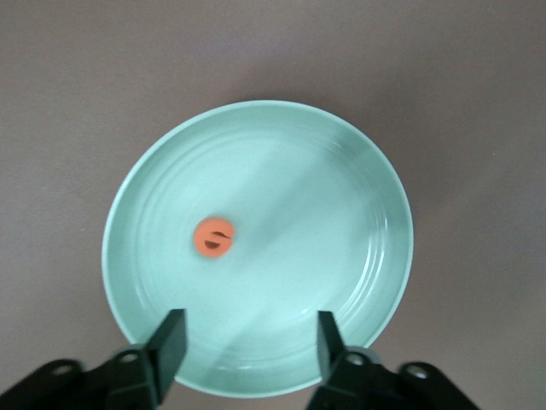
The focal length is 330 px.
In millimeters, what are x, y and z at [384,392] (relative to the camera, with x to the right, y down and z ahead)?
(34, 59, 103)

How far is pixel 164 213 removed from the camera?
20.8 centimetres

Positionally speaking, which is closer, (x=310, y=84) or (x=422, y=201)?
(x=310, y=84)

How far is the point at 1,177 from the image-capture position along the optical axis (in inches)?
7.74

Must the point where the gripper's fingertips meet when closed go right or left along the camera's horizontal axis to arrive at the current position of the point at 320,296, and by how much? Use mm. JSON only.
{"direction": "right", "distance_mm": 44}

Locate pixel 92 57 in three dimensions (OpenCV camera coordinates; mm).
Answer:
(-106, -87, 191)

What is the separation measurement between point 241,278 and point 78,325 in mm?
117

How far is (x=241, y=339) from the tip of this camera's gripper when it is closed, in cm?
8.4

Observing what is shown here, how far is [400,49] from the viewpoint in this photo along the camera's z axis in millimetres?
218

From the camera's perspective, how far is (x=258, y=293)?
0.234 m

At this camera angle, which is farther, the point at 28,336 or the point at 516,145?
the point at 516,145

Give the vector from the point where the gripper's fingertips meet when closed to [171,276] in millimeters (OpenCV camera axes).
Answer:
(-58, -14, 54)

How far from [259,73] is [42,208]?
0.526ft

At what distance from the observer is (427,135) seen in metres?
0.235

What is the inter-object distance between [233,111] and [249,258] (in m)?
0.098

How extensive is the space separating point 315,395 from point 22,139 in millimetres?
212

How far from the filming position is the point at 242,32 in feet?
0.659

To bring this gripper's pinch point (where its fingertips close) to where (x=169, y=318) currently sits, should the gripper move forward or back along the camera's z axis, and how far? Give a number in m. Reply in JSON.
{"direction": "back", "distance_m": 0.020}

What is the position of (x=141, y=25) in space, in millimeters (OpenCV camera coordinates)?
(-78, -106, 191)

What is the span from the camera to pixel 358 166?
0.217 meters

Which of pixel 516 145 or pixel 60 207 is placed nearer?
pixel 60 207

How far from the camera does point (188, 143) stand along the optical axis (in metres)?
0.195

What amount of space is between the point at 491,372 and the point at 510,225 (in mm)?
139

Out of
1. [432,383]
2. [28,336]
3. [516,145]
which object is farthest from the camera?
[516,145]

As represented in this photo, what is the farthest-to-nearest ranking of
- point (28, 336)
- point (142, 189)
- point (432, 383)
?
point (28, 336)
point (142, 189)
point (432, 383)

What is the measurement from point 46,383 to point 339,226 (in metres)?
0.180

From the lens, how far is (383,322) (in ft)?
0.771
